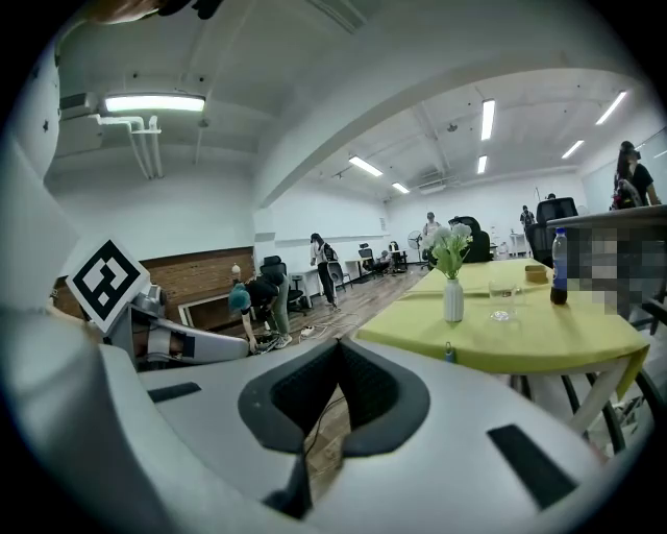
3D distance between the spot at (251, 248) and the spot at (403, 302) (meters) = 3.08
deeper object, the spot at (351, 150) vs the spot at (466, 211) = spot at (466, 211)
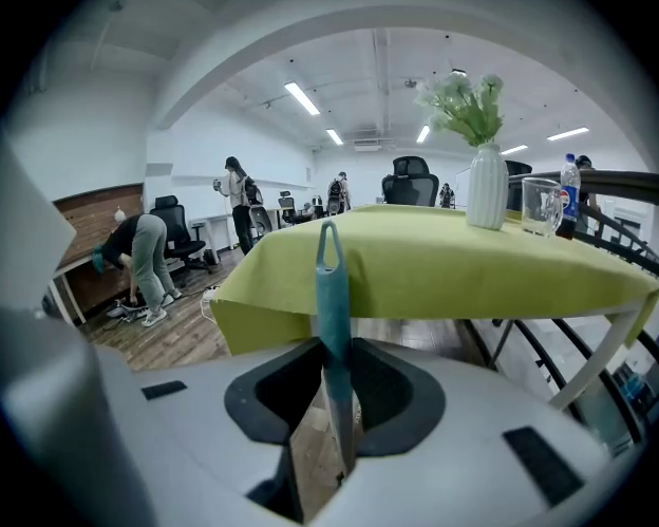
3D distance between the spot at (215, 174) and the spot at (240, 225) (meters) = 1.28
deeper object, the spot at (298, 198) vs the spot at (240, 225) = spot at (298, 198)
